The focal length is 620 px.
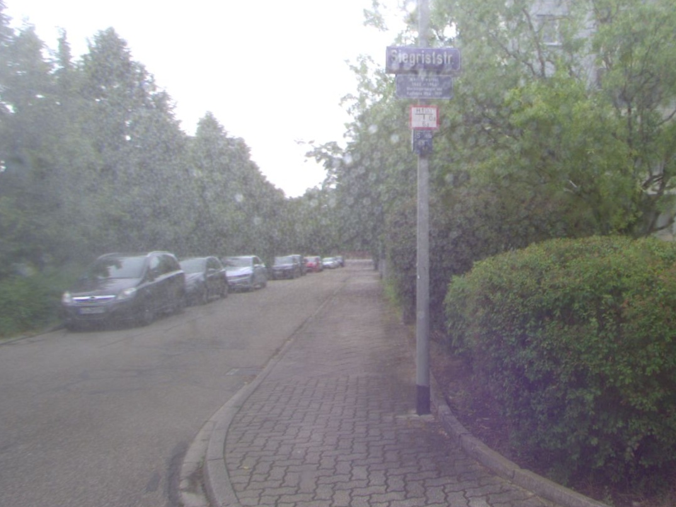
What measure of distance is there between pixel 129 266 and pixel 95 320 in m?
3.33

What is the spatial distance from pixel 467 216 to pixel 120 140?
22.7 metres

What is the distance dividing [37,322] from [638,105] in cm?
1248

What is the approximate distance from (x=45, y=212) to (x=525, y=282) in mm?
16968

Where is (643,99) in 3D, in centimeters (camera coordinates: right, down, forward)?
(376, -182, 729)

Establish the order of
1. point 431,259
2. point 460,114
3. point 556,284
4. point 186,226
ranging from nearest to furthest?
1. point 556,284
2. point 431,259
3. point 460,114
4. point 186,226

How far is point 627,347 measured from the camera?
132 inches

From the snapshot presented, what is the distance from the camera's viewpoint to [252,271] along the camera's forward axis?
84.4ft

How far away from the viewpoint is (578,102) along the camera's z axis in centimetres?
647

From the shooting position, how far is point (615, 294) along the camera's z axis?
10.6 feet

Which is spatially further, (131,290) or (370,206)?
(370,206)

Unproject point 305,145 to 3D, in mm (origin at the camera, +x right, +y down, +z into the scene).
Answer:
(-1093, -3716, 22300)

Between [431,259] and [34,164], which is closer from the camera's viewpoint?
[431,259]

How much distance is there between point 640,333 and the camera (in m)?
3.11

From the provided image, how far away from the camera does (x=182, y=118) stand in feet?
88.4

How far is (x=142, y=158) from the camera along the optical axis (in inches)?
1023

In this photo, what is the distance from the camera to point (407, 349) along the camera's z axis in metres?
8.92

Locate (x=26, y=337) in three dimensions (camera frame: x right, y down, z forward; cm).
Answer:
(-610, 160, 1287)

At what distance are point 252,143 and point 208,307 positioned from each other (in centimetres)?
4044

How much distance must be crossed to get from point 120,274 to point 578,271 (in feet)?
45.8

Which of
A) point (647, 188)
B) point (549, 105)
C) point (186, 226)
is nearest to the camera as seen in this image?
point (549, 105)

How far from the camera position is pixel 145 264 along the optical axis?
48.4ft

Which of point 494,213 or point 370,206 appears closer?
point 494,213
